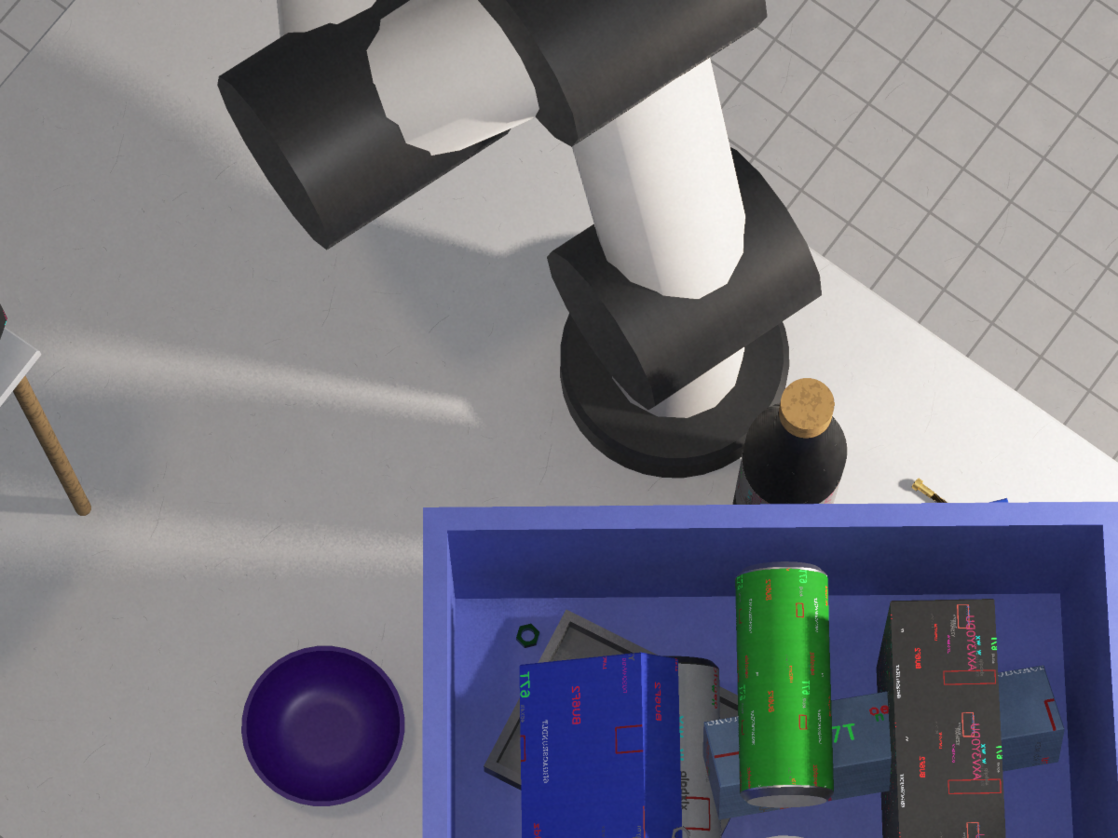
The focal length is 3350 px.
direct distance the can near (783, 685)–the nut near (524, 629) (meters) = 0.22
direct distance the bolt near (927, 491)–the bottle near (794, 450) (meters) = 0.21
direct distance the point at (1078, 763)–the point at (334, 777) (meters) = 0.45
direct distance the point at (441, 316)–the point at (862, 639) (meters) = 0.33
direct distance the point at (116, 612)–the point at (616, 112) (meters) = 0.55
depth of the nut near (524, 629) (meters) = 2.05
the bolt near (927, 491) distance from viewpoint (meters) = 2.08
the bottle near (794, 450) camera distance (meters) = 1.90
